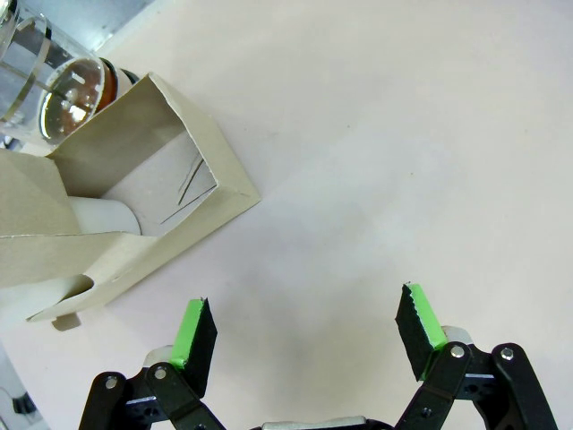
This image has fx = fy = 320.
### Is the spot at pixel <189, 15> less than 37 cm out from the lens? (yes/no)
Yes.

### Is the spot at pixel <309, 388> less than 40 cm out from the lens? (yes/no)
Yes.

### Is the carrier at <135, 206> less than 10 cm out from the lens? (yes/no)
No.

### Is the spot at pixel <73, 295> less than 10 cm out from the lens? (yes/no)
No.

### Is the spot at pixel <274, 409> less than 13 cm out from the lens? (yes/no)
No.

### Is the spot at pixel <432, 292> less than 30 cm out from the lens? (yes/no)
Yes.

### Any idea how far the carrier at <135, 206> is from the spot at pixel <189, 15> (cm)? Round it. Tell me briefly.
Roughly 19 cm in a straight line.

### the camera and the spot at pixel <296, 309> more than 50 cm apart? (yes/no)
No.

